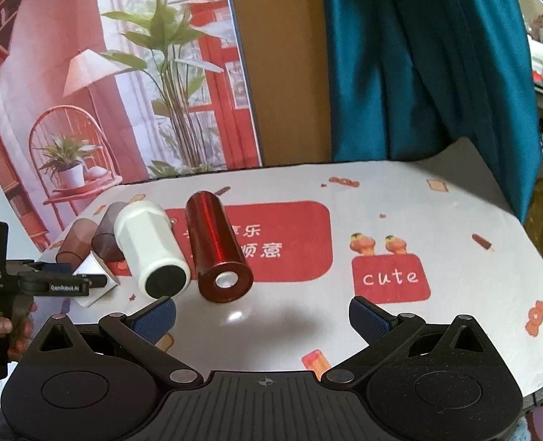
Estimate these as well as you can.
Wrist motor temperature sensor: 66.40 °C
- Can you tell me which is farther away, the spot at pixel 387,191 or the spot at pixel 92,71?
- the spot at pixel 92,71
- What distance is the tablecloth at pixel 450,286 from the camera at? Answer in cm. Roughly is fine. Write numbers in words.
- twenty-six centimetres
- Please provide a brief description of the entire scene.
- A pale surface with red patches and small orange markings holds a group of cylindrical objects towards its left side. Behind it are a leafy plant, a lamp and a long curtain. Black mechanical parts occupy the bottom of the view.
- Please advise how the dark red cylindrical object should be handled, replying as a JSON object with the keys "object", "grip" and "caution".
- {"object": "dark red cylindrical object", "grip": "Close the jaws gently around the middle of its body.", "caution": "Avoid knocking the pale cylindrical object beside it."}
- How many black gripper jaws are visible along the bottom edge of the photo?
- Two gripper jaws.
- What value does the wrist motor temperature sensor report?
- 66.40 °C
